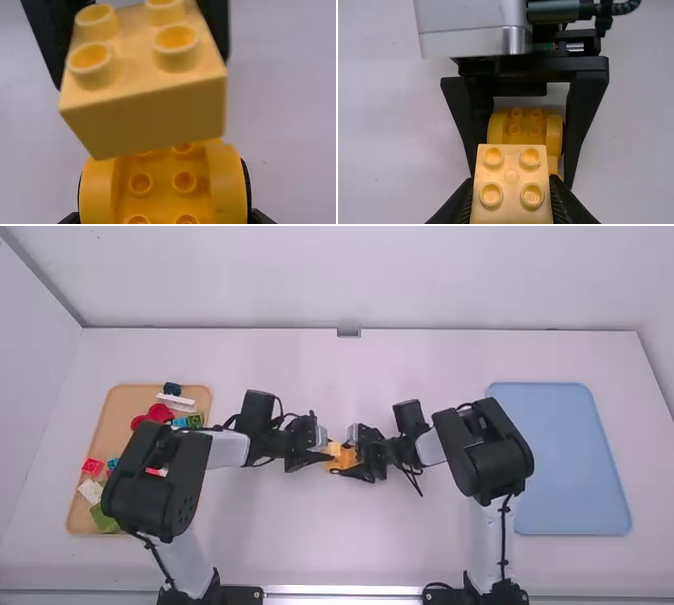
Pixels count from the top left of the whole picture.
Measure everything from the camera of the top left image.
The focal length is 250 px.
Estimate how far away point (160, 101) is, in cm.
4.7
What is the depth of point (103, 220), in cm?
7.5
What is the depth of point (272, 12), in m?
0.20
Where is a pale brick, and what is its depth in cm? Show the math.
Position in the image: (150, 114)
Opposite edges: (60, 88), (220, 57)
Size in pixels = sqrt((220 - 60)^2 + (88 - 57)^2) = 163 px
Real size: about 3.1 cm
Depth = focal length * real size / size in pixels = 250 * 3.1 / 163 = 4.8 cm
